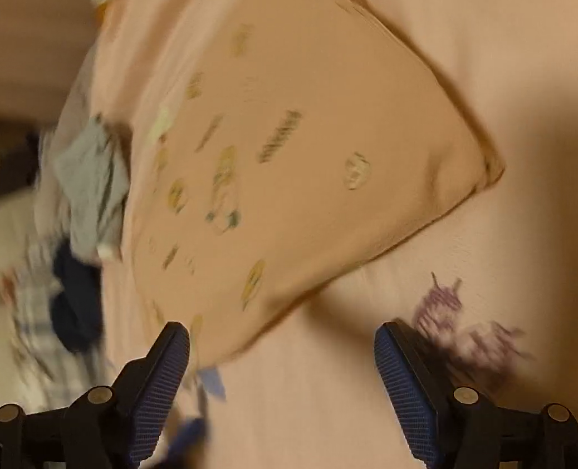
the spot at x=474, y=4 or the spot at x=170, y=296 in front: the spot at x=474, y=4
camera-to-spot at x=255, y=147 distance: 18 cm
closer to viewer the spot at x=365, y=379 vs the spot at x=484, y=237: the spot at x=484, y=237
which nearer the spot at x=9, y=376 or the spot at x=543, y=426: the spot at x=543, y=426
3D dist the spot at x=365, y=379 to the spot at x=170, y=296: 19 cm
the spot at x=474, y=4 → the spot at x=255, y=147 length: 13 cm
